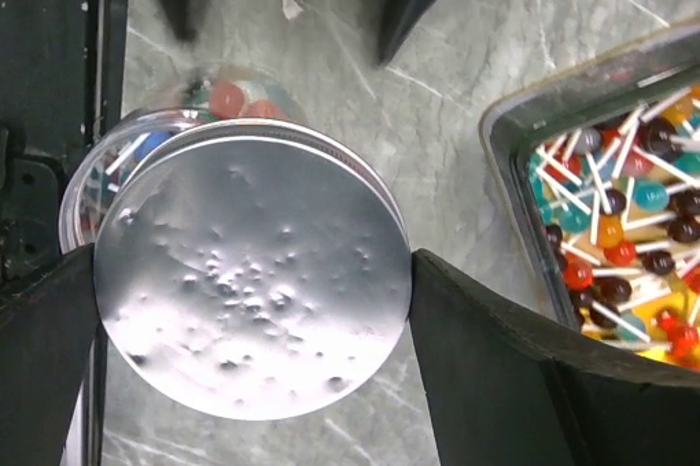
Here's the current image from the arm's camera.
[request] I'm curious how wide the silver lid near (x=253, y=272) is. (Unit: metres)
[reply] approx. 0.080 metres
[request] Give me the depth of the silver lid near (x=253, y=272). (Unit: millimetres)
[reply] approx. 135 millimetres
